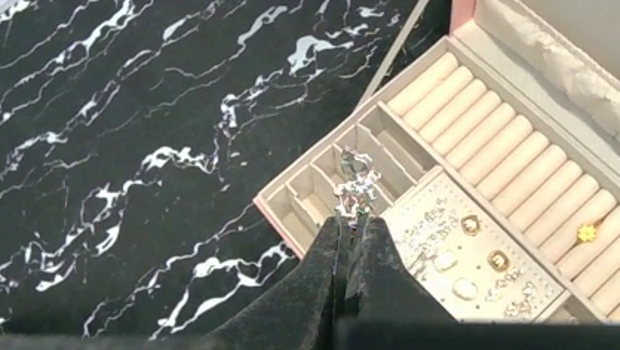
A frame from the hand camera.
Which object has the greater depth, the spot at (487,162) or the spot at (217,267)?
spot at (217,267)
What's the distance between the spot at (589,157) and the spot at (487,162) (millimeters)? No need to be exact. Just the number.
61
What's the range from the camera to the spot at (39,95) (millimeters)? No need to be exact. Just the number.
605
